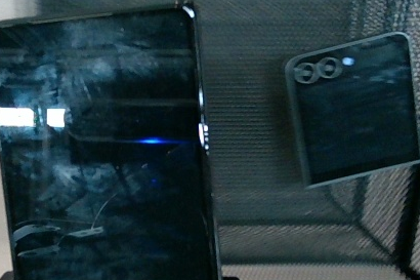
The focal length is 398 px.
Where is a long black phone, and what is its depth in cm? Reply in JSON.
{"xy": [102, 195], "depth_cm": 14.3}
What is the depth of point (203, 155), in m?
0.138
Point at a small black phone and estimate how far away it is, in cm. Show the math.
Position in the image: (360, 109)
Edges: (341, 44), (370, 172)
Apparent size = sqrt((370 - 341)**2 + (172 - 44)**2) = 131 px
Physical size ~ 8.0 cm
Depth = focal length * physical size / apparent size = 398 * 8.0 / 131 = 24.3 cm
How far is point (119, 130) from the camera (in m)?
0.140
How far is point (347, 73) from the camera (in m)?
0.231
